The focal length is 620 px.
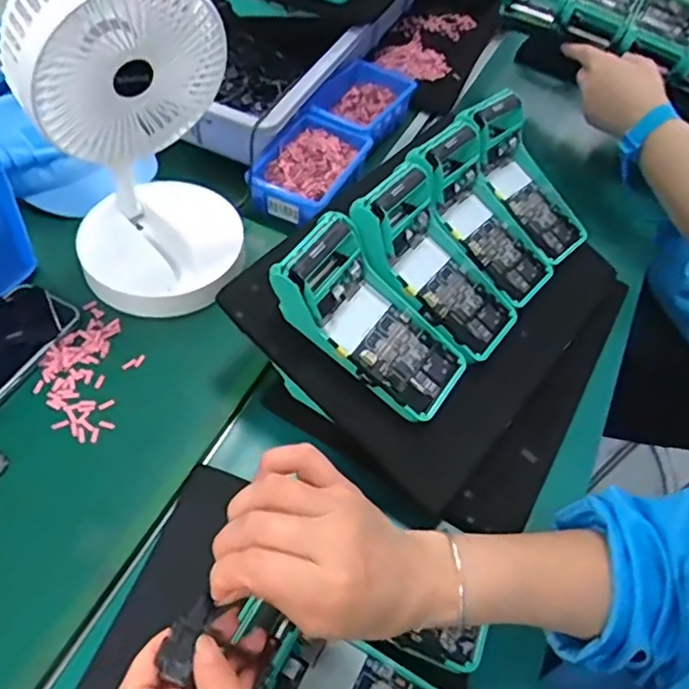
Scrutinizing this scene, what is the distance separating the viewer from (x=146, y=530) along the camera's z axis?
0.483 m

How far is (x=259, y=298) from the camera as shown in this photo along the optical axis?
0.503 meters

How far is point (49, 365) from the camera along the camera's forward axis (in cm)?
54.4

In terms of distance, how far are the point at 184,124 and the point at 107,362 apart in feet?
0.729

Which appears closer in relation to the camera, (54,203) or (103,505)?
(103,505)

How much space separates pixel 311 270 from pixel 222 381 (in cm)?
15.8

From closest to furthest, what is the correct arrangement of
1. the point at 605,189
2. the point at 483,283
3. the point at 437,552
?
the point at 437,552 < the point at 483,283 < the point at 605,189

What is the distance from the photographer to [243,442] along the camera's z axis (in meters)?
0.628

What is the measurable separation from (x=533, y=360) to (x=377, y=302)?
16.1cm

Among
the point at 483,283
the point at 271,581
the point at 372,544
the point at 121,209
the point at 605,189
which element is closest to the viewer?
the point at 271,581

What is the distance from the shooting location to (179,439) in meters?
0.521

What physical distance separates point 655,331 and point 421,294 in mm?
533

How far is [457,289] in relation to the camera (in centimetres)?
55.5

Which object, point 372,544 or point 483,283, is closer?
point 372,544

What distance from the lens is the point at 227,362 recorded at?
56.0cm

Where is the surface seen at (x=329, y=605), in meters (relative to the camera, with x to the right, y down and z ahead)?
(-0.008, 0.131, 0.311)

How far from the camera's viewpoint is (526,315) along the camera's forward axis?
57.0cm

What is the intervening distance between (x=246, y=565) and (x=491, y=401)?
306 millimetres

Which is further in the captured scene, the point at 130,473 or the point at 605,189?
the point at 605,189

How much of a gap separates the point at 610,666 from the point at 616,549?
3.38 inches

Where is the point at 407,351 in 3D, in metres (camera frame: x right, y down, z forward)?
(0.052, 0.006, 0.516)

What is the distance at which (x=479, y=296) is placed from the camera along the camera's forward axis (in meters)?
0.562

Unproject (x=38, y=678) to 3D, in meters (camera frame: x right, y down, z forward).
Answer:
(-0.209, 0.229, 0.422)
